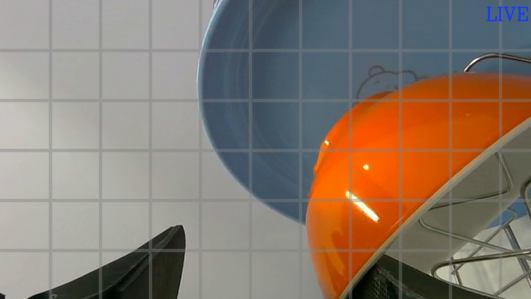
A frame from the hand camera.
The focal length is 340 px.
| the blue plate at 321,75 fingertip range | 8.5 centimetres |
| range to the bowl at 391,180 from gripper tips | 6.9 centimetres |
